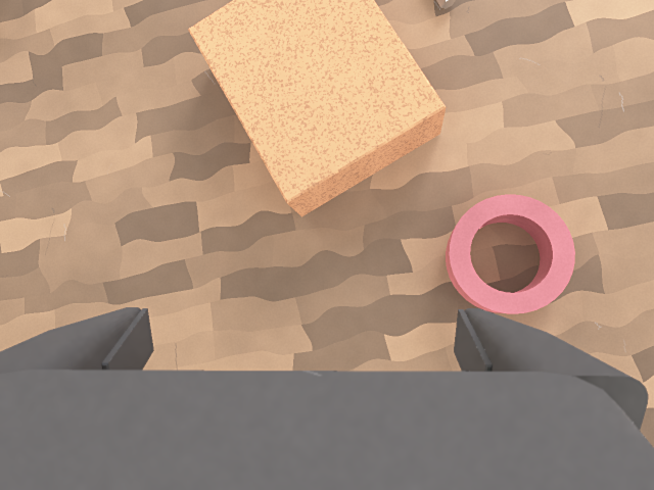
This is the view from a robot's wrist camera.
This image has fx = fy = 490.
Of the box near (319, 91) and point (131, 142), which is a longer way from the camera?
point (131, 142)
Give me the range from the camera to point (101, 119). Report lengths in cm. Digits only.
25.7
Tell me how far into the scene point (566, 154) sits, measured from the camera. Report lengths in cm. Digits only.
21.9
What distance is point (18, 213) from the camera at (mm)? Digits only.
258
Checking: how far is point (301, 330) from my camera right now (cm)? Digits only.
22.7
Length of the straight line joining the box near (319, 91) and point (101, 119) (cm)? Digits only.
12.5
